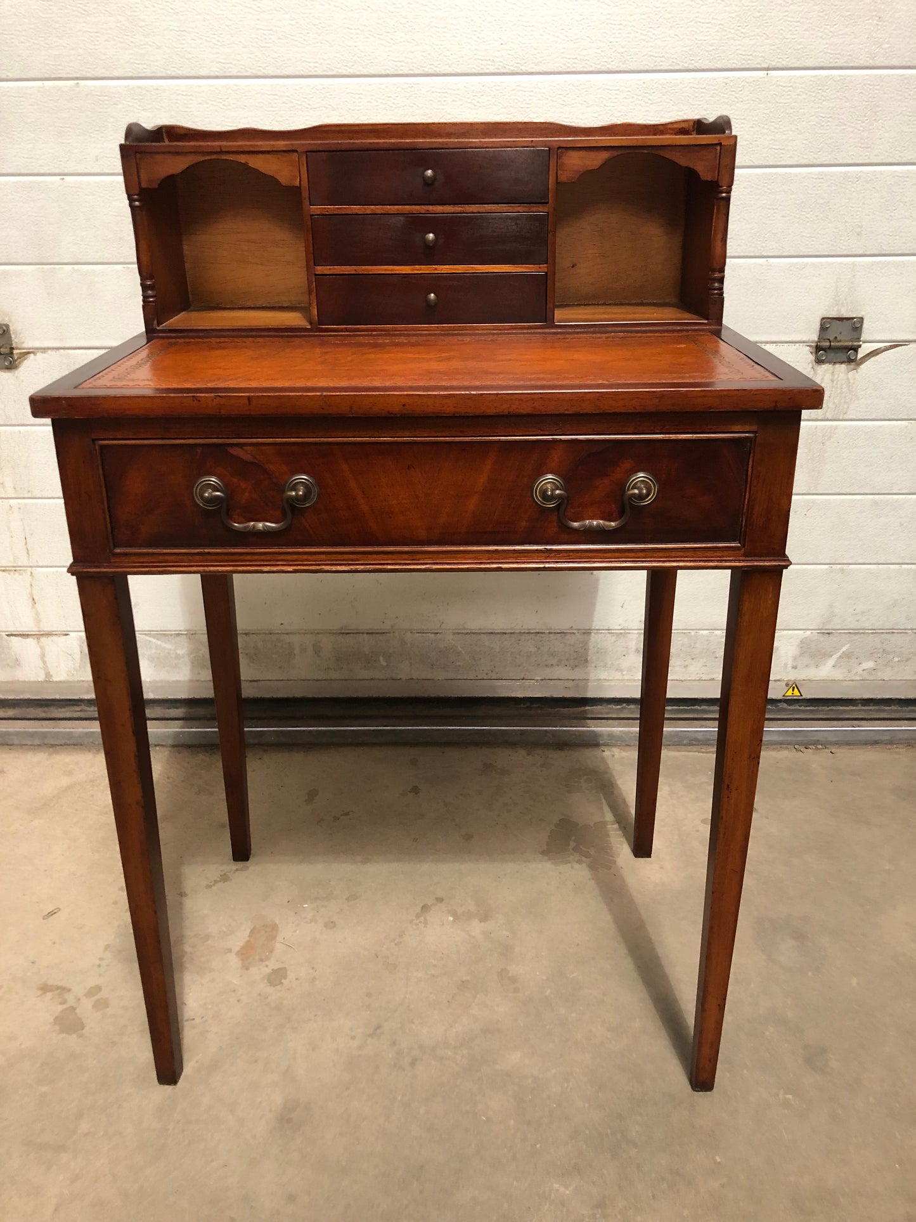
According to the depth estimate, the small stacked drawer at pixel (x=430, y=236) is 1.31 meters from the camera.
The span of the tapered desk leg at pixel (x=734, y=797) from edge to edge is 0.04 meters.
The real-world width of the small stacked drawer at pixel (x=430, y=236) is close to 0.23 meters.
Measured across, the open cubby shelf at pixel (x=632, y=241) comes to 0.16 meters.
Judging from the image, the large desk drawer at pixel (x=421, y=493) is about 0.52 meters long.
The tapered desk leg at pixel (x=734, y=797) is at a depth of 1.18 meters.
